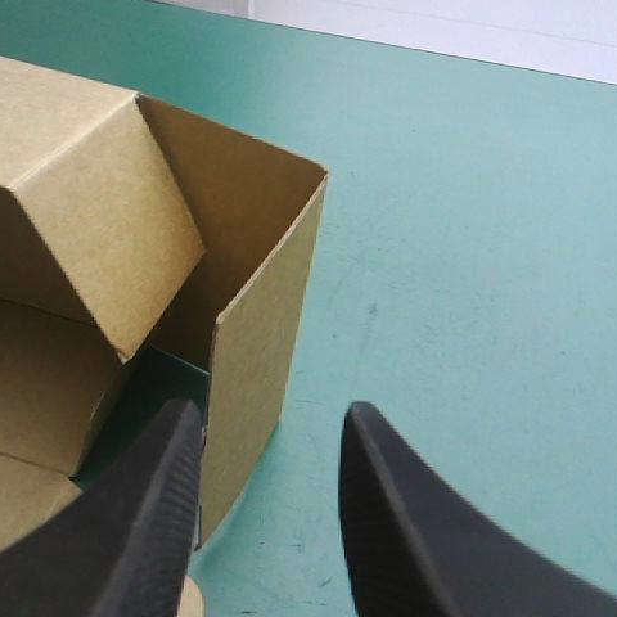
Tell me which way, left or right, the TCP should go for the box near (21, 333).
left
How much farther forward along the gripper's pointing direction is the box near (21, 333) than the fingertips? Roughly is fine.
11 in
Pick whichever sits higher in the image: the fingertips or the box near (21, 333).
the box near (21, 333)
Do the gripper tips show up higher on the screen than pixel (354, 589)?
yes
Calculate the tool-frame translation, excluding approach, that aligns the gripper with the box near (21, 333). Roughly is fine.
left by 6 in / down by 4 in
